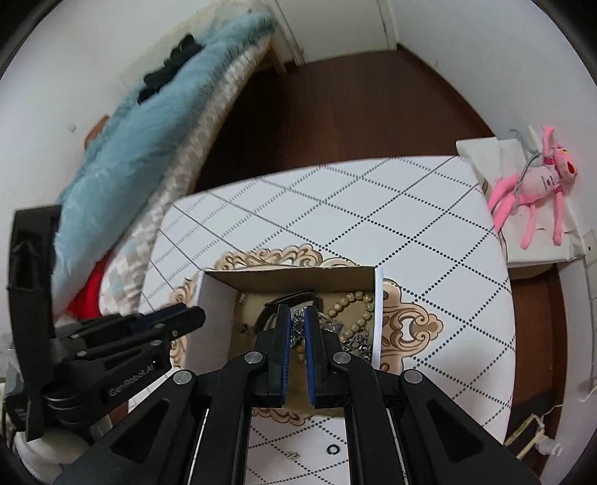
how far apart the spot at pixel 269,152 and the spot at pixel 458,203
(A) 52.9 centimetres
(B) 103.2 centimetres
(B)

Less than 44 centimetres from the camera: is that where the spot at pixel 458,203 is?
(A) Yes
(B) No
(A)

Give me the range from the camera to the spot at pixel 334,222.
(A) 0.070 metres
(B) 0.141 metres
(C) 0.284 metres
(C)

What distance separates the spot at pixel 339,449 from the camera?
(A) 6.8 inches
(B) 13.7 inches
(A)

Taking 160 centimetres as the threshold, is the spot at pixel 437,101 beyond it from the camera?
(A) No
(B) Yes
(A)

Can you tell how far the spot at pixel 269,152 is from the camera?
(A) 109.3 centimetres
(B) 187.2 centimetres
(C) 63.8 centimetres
(A)

